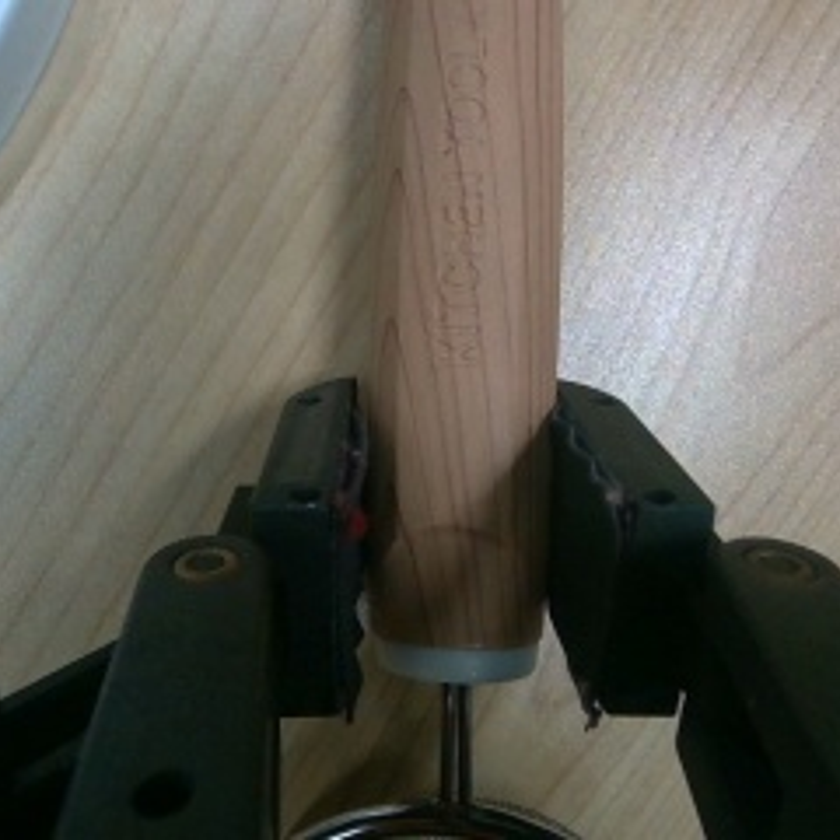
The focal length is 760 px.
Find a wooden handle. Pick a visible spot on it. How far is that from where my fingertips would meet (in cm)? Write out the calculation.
Where the fingertips would meet: at (446, 463), depth ≈ 11.2 cm
Wooden handle: at (463, 383), depth ≈ 7.9 cm
Ahead = object depth - fingertip depth = 7.9 - 11.2 = -3.3 cm
Right of the fingertips ≈ -0.1 cm
Down from the fingertips ≈ -1.0 cm
Total distance = √(ahead² + right² + down²) = √((-3.3)² + (-0.1)² + (-1.0)²) = 3.4 cm
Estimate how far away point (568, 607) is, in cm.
8.2
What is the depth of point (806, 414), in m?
0.112
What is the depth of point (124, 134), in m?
0.102
